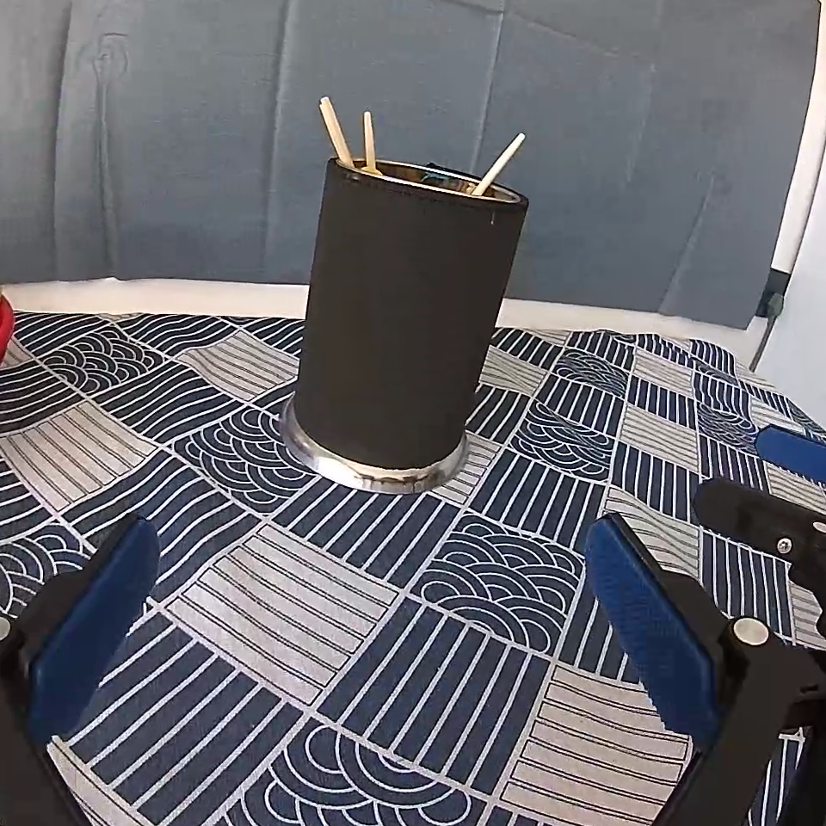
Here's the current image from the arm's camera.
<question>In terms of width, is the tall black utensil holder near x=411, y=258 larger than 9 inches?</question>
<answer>No.</answer>
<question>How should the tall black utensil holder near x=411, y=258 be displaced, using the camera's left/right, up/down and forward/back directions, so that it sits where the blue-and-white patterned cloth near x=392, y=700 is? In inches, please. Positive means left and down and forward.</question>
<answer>(0.4, 6.9, -2.3)</answer>
